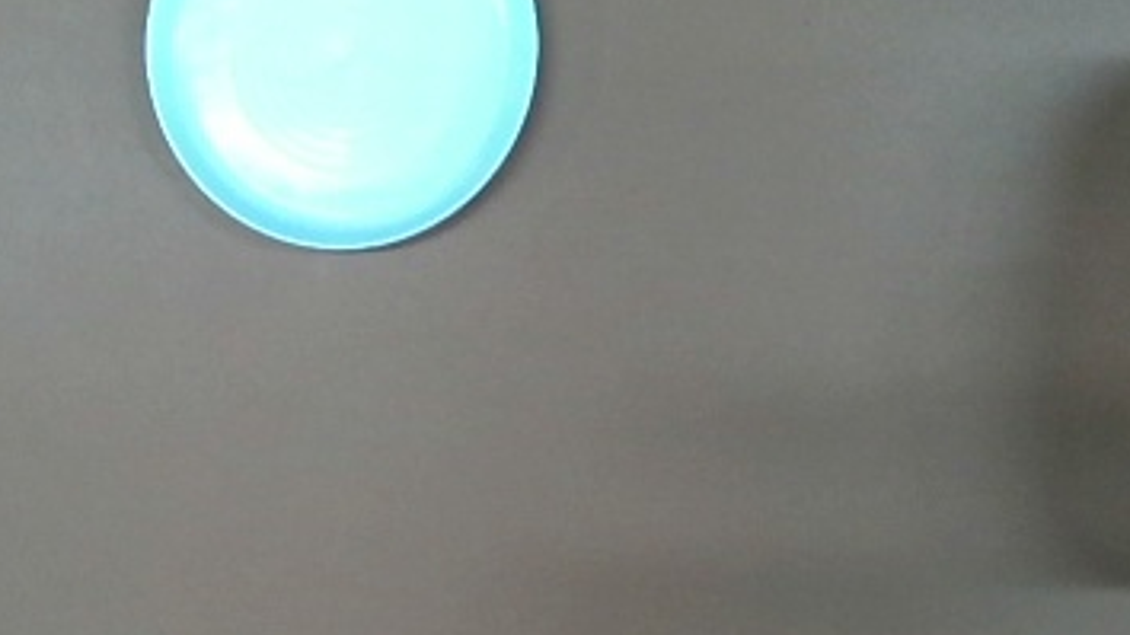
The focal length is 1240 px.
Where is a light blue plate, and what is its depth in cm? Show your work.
Position in the image: (343, 17)
Opposite edges: (148, 46), (537, 46)
Span in the image = 537 - 148 = 389 px
True span ~ 18.4 cm
Distance from the camera = focal length * true span / span in the image = 1240 * 18.4 / 389 = 58.7 cm
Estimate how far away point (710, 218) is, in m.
0.599
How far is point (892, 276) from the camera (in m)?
0.598
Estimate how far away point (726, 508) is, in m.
0.620
